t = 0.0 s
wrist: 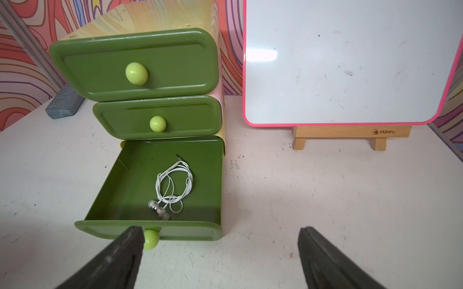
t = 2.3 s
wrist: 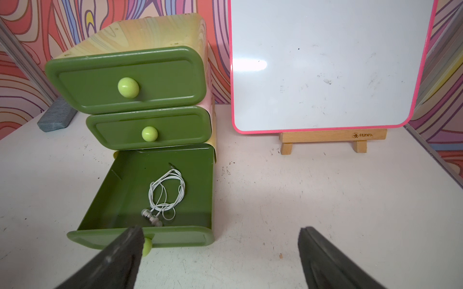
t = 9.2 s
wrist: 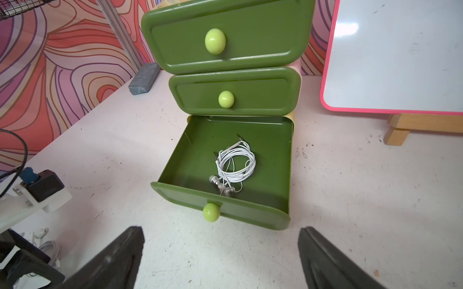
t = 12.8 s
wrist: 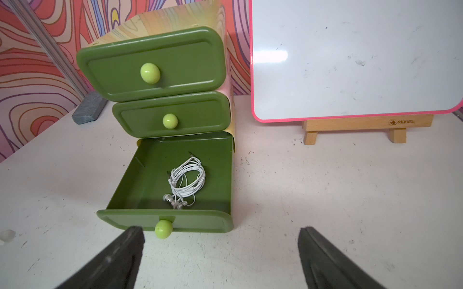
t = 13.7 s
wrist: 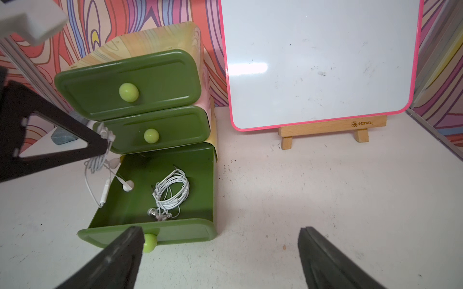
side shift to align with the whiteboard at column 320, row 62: 18.5 cm right
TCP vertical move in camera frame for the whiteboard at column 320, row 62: up
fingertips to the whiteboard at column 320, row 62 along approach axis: 28.4 cm
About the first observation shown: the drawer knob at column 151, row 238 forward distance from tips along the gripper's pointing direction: 8.0 cm
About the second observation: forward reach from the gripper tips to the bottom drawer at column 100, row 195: 15.2 cm
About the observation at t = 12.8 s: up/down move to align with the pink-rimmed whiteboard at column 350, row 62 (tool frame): 8.1 cm up
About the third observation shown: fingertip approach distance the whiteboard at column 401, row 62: 18.7 cm
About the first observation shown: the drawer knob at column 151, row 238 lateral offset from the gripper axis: 9.9 cm left
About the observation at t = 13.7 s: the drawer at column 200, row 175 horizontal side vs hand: left
